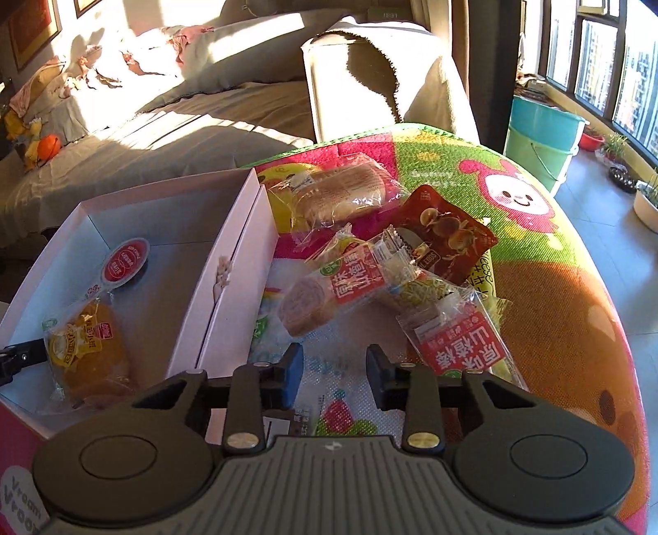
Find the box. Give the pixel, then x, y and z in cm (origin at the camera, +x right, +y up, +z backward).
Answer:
[243, 264], at (-5.4, 0.9, -17.9)

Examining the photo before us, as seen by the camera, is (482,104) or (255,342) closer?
(255,342)

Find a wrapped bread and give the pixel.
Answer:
[341,194]

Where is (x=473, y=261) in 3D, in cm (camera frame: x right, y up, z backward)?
(9.0, 1.1, -18.2)

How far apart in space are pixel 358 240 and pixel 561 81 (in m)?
3.690

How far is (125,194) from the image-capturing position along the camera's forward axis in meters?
0.211

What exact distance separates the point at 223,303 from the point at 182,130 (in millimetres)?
779

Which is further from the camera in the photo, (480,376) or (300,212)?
(300,212)

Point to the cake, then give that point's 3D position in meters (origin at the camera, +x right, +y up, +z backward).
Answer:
(89,350), at (-0.160, -0.047, -0.150)

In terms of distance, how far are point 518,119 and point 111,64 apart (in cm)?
176.7

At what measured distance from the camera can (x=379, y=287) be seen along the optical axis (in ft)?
0.542

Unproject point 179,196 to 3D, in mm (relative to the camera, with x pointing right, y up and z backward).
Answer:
(-120, 64, -212)

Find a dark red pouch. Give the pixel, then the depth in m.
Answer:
[444, 235], 0.202 m

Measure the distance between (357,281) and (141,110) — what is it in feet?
4.888

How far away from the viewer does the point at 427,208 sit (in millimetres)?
217

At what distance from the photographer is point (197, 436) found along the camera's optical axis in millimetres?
54

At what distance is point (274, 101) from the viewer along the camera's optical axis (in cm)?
75.0

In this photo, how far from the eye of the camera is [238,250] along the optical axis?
0.559ft

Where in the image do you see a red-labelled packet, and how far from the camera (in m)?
[457, 342], 0.142 m

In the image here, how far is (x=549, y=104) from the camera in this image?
6.752 feet

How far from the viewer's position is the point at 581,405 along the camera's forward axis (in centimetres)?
12.6

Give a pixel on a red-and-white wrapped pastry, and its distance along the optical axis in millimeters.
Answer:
(329, 288), 178 millimeters

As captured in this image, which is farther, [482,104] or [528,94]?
[528,94]
